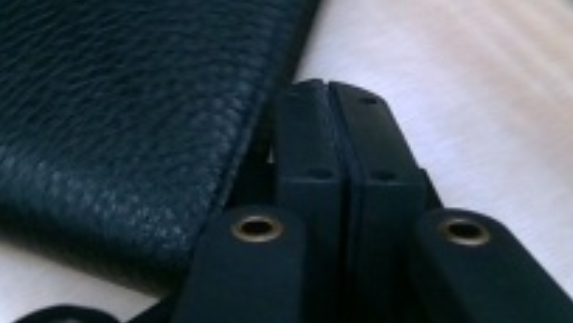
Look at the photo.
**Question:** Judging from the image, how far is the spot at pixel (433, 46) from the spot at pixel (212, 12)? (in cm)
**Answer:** 5.9 centimeters

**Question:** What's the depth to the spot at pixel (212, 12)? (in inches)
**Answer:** 4.5 inches

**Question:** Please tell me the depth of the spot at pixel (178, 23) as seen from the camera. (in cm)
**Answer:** 11.2 centimeters

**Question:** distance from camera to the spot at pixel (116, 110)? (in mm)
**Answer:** 99 millimeters

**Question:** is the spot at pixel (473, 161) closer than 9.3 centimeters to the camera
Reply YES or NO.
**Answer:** NO

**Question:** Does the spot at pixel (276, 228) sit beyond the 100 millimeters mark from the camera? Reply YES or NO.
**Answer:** NO

